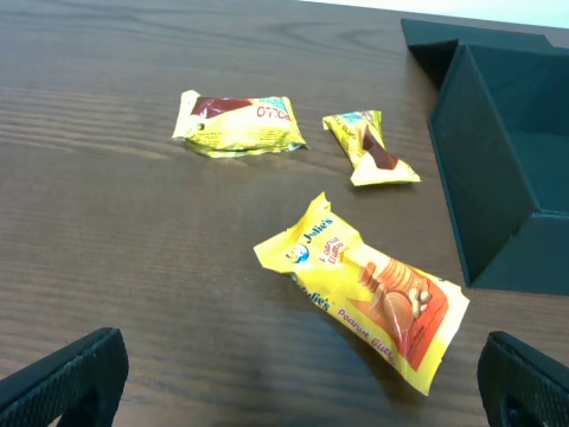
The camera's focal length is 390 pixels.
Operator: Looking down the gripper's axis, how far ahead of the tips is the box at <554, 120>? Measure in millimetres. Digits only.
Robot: 287
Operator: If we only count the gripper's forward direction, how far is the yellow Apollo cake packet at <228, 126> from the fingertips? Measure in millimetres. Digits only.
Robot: 227
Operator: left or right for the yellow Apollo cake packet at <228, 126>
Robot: left
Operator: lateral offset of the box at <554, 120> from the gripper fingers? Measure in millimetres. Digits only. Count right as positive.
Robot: 236
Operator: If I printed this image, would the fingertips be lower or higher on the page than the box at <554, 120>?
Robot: lower
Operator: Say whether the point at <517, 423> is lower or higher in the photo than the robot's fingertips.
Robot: lower
